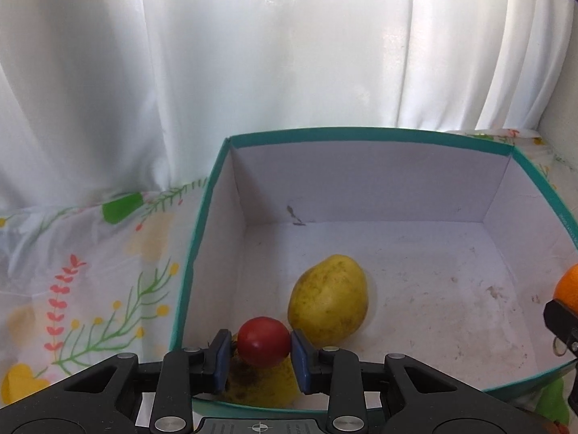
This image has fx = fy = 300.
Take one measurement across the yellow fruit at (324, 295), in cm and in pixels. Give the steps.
Physical size ≈ 5.5 cm
Edges: (303, 274), (357, 328)
Apparent size = √((357 - 303)² + (328 - 274)²) = 76 px
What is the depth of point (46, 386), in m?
0.228
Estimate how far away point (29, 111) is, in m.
0.223
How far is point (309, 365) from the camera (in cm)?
10.3
